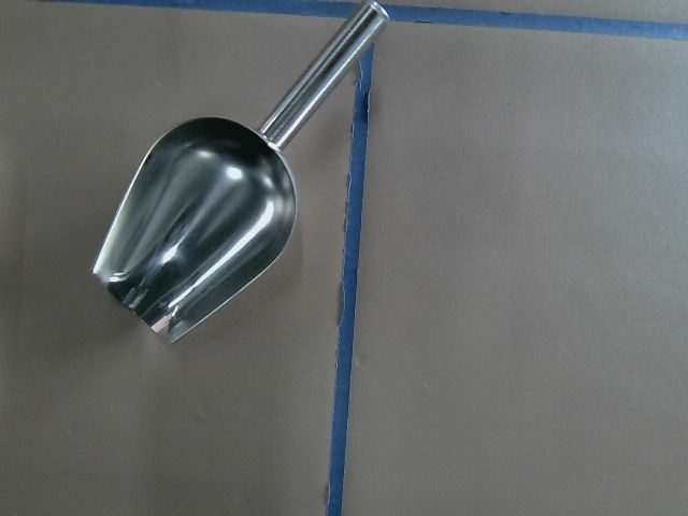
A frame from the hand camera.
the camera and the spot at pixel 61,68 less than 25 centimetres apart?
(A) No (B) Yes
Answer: (A)
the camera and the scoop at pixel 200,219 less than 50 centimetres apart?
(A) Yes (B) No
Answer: (A)
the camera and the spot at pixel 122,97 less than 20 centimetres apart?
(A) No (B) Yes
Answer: (A)
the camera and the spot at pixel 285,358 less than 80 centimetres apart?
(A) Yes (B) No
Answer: (A)
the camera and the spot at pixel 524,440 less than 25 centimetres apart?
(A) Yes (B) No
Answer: (B)
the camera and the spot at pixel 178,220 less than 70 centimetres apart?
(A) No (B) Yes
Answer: (B)
